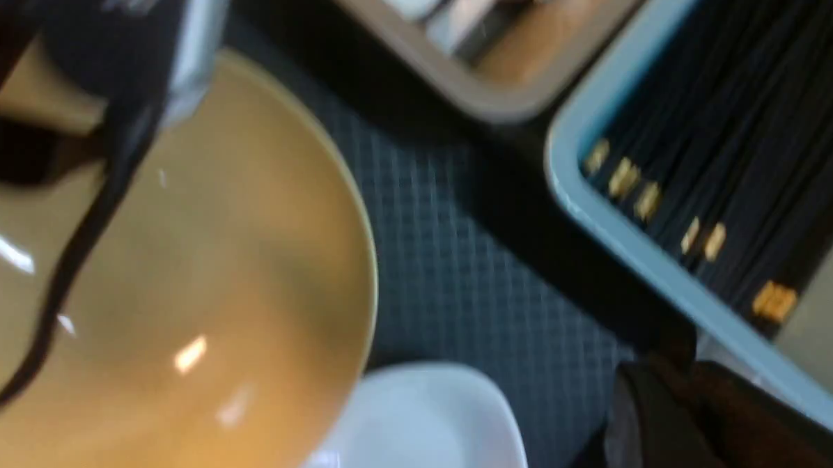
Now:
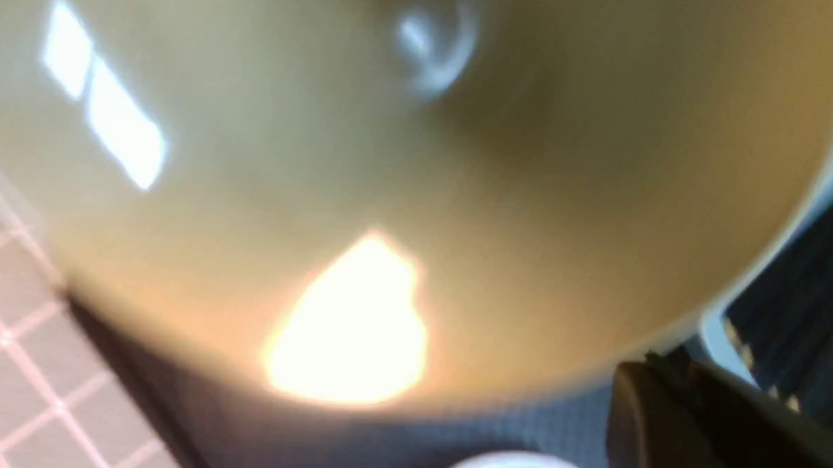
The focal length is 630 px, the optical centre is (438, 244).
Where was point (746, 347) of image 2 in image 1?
[654, 183]
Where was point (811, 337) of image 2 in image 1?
[729, 152]
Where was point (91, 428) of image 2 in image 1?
out of view
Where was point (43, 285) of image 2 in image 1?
out of view
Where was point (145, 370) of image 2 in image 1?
out of view
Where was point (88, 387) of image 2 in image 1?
out of view
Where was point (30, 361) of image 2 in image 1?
out of view
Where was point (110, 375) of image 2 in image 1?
out of view
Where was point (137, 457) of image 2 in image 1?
out of view
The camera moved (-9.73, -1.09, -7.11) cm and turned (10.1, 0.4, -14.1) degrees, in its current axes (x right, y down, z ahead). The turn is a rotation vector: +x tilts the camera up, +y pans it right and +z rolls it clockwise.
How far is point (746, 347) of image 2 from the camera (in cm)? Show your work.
Same point in image 1: (654, 183)
Lens distortion: small
Without the rotation = (654, 183) rotated by (-10.1, -0.4, 14.1) degrees = (645, 347)
Shift in x = 645 − 746 = -101 px
Pixels from centre = 645 − 438 = 207 px
Depth = (focal length × move right − pixels from centre × move ahead) ÷ shift = (630 × (-9.73) − 207 × (-7.11)) ÷ (-101) = (-6129.9 − (-1471.77)) ÷ (-101) = -4658.13 ÷ (-101) = 46.1 cm
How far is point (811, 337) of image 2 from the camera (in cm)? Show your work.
Same point in image 1: (729, 152)
Lens distortion: small
Without the rotation = (729, 152) rotated by (-10.1, -0.4, 14.1) degrees = (724, 335)
Shift in x = 724 − 811 = -87 px
Pixels from centre = 724 − 438 = 286 px
Depth = (focal length × move right − pixels from centre × move ahead) ÷ shift = (630 × (-9.73) − 286 × (-7.11)) ÷ (-87) = (-6129.9 − (-2033.46)) ÷ (-87) = -4096.44 ÷ (-87) = 47.1 cm
